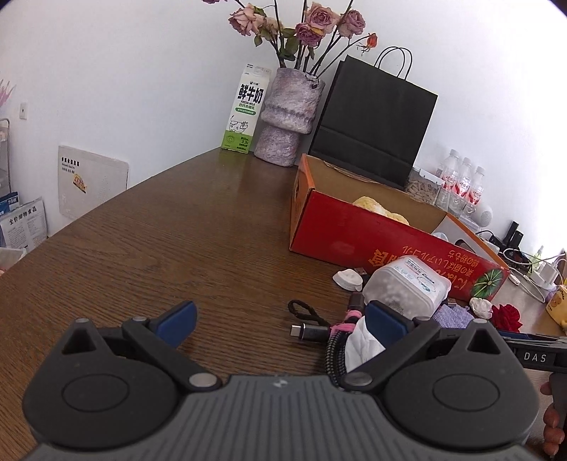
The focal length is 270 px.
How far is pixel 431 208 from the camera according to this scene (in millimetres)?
470

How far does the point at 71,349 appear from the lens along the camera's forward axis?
0.206 feet

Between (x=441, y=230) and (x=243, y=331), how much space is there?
0.474 meters

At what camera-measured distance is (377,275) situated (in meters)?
0.209

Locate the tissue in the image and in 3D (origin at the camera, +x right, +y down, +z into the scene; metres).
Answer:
(361,343), at (0.050, 0.066, 0.150)

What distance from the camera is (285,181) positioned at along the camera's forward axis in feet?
1.729

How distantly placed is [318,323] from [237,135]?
1.821 feet

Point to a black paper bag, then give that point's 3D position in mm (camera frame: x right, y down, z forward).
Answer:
(372, 125), at (218, -268, 567)

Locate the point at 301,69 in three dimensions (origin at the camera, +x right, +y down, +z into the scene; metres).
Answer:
(0.047, -0.394, 0.531)

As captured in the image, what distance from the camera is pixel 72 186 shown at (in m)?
0.827

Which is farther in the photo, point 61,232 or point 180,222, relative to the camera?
point 180,222

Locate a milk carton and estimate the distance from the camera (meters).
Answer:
(244, 109), 0.594 meters

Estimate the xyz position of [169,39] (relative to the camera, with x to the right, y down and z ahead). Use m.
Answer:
(-0.344, -0.608, 0.593)

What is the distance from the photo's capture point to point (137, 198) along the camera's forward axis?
280 mm

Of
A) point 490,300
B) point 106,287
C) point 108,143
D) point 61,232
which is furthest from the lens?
point 108,143

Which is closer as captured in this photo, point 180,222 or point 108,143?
point 180,222

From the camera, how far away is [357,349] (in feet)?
0.483

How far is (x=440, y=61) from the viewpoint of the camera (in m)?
0.543

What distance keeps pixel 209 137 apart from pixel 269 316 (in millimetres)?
669

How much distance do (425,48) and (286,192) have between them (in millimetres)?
625
